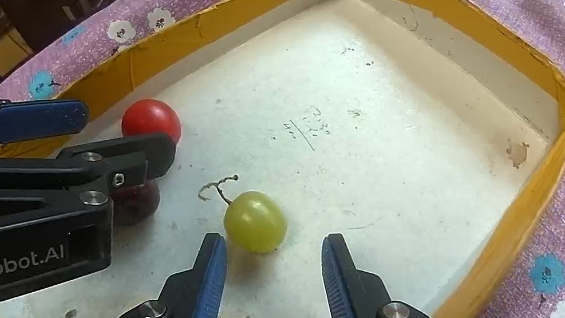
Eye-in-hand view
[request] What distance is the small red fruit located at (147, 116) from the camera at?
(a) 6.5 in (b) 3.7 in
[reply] (a) 6.5 in
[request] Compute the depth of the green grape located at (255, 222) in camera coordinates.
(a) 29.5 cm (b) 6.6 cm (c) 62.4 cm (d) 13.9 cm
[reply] (d) 13.9 cm
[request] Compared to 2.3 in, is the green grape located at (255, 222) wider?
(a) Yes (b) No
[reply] (b) No
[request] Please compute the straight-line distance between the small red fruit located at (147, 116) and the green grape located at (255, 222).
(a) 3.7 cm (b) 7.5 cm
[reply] (b) 7.5 cm
